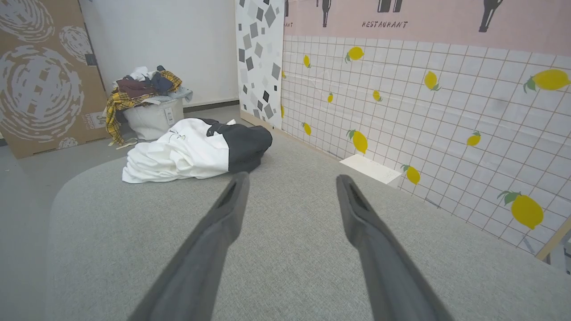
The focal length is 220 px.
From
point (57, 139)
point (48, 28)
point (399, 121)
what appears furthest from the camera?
point (57, 139)

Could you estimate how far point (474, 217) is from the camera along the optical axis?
2.249 feet

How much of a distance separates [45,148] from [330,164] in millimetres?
1730

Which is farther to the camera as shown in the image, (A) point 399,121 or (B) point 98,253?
(A) point 399,121

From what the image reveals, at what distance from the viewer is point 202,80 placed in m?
1.838

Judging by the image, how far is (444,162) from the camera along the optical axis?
717 mm

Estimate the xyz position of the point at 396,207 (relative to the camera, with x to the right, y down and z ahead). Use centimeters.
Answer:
(17.6, 7.6, 34.3)

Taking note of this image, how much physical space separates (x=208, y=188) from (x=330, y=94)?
2.619ft

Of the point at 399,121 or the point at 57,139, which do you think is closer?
the point at 399,121

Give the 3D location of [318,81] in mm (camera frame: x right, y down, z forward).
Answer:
(161, -372, 1042)

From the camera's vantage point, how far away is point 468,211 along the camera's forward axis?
697mm

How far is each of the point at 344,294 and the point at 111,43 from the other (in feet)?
6.215

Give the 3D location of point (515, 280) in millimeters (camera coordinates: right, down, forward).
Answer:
(264, 138, 236)

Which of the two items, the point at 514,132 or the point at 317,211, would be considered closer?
the point at 317,211

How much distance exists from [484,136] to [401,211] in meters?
0.506

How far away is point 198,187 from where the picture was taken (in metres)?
0.381

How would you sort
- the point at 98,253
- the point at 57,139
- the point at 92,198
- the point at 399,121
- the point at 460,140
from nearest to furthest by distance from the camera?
1. the point at 98,253
2. the point at 92,198
3. the point at 460,140
4. the point at 399,121
5. the point at 57,139

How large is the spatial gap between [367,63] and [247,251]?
825 mm

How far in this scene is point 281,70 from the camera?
48.02 inches

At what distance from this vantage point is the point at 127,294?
21.5cm

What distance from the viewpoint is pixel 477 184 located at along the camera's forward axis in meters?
0.657

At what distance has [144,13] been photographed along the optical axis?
1.417 metres

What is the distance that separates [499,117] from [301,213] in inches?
25.48
